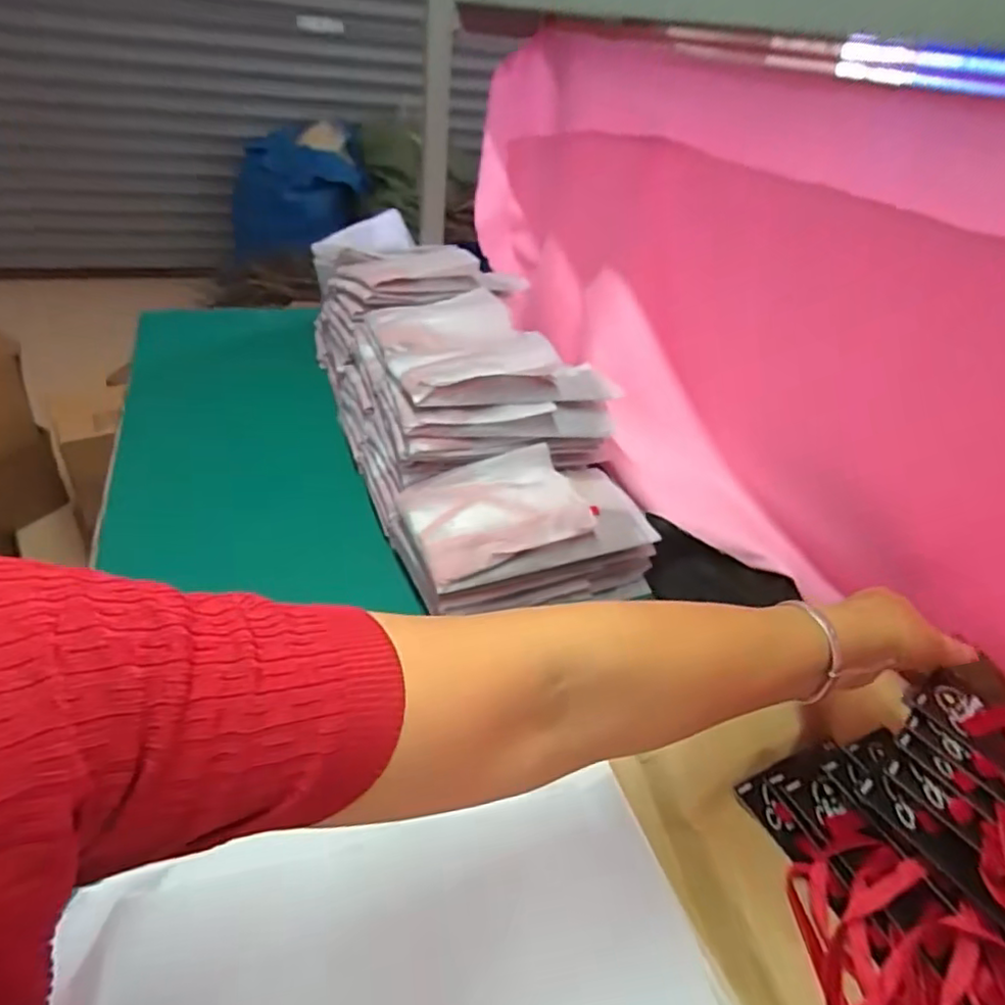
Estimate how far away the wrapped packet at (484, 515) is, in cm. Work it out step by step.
Edges: (413, 540), (571, 483)
Real span ≈ 14.8 cm
Span in pixels = √((571 - 413)² + (540 - 483)²) = 168 px
Focal length ≈ 640 px
Distance = focal length × real span / span in pixels = 640 × 14.8 / 168 = 56.4 cm
